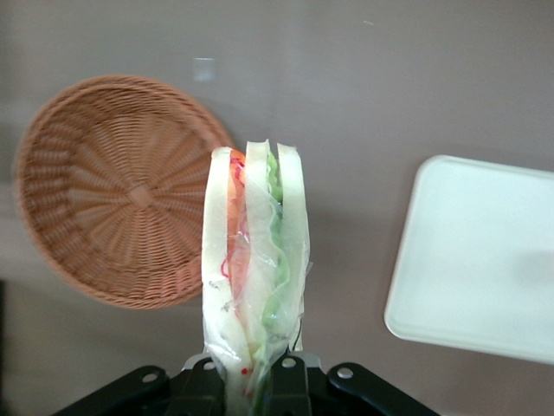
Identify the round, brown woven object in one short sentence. It is a wicker basket.
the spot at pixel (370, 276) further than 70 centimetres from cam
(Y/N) N
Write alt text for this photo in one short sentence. A black gripper holds a wrapped sandwich above a grey surface with a woven basket and a white tray.
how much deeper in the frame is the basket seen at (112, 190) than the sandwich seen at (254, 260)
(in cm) Approx. 32.9 centimetres
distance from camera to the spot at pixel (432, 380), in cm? Approx. 51.0 centimetres
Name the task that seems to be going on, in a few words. Moving a wrapped sandwich
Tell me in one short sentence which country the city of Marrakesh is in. Marrakesh is in Morocco.
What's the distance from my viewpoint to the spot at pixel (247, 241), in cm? Approx. 13.1 centimetres
